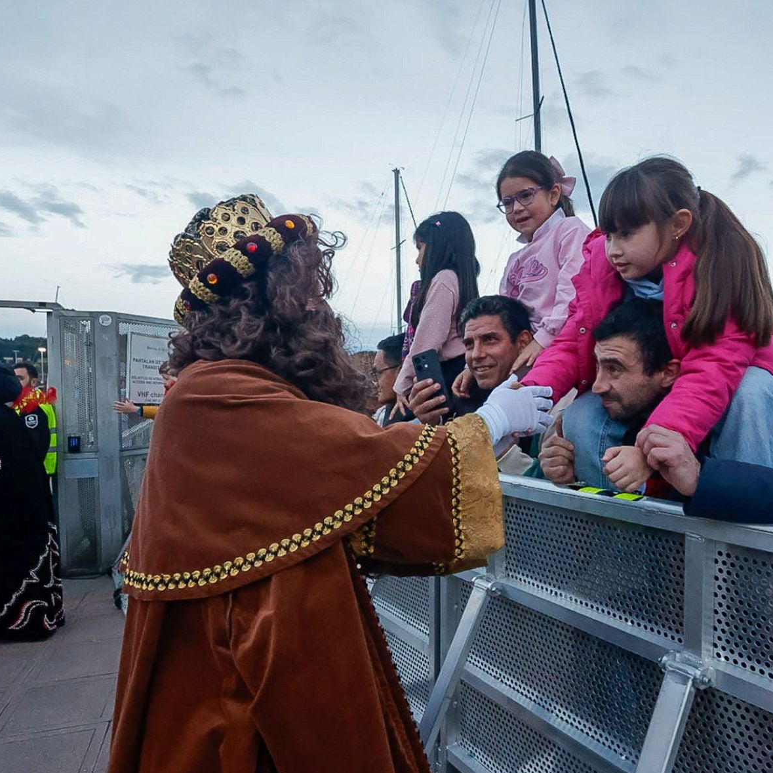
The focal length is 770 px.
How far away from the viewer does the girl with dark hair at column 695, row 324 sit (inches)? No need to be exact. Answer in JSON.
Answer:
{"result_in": 57}
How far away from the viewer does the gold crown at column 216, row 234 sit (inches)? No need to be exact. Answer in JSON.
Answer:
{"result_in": 59}
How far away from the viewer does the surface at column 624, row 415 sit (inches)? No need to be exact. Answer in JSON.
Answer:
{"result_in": 63}
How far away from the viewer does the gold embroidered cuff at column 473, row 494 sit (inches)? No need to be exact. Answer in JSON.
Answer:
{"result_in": 53}
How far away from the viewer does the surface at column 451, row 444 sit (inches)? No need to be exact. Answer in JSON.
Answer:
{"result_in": 53}
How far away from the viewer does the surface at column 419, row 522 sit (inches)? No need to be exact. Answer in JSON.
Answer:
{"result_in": 52}
